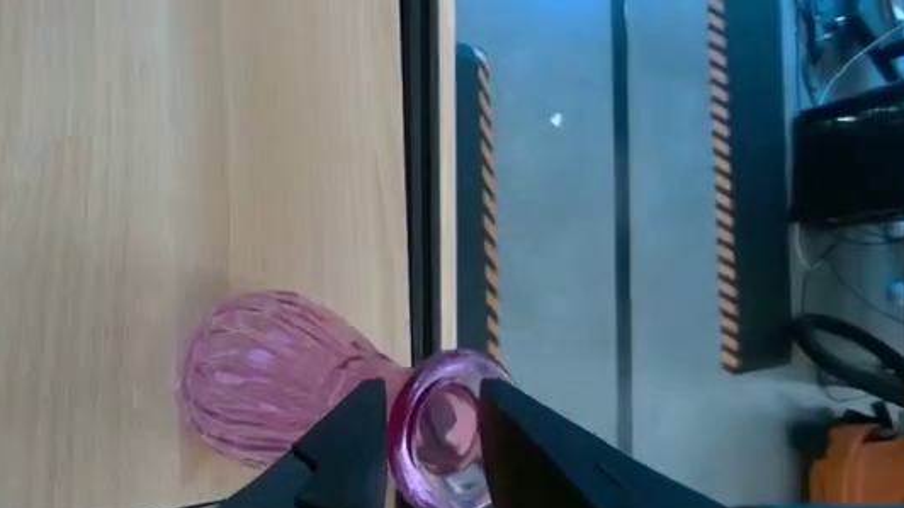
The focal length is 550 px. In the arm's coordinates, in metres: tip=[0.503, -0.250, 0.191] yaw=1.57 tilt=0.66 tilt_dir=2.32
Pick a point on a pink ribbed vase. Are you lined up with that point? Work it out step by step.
Pink ribbed vase: pixel (279, 357)
Where the gripper would land if it went straight down: (437, 398)
Error right in the picture ≈ 0.009 m (measured in the arm's xy plane; from this camera angle, the point appears left of the landing spot)
Error up in the picture ≈ 0.005 m
Picture right, in the arm's axes = (cos(yaw), sin(yaw)) = (cos(1.57), sin(1.57)) = (0.001, 1.000)
Picture up, in the arm's axes = (-sin(yaw), cos(yaw)) = (-1.000, 0.001)
Move = error right × picture right + error up × picture up = 0.009 × (0.001, 1.000) + 0.005 × (-1.000, 0.001) = (-0.005, 0.009) m
Target = tip + move = (0.503, -0.250) + (-0.005, 0.009) = (0.498, -0.241) m
Distance to move = √((-0.005)² + 0.009²) = 0.010 m
Lined up (within 0.02 m)? 0.010 < 0.02, so yes
